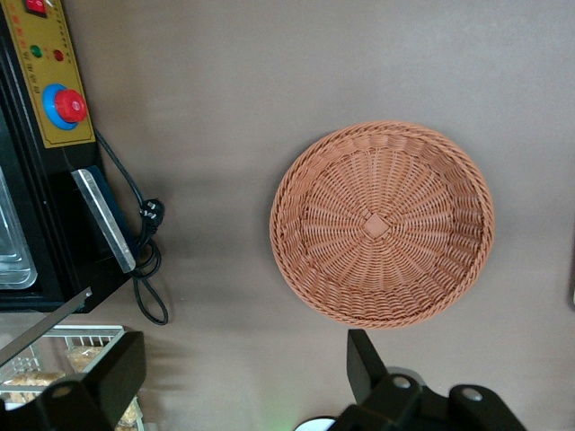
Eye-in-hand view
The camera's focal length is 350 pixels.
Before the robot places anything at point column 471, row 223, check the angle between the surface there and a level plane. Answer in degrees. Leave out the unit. 58
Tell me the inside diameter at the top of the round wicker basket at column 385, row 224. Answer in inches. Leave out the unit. 10.7
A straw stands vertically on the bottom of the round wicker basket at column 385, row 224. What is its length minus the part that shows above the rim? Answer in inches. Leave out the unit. 1.7
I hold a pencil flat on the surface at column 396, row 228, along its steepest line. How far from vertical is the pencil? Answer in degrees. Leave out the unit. 88
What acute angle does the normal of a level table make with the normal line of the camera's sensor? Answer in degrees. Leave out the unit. 19
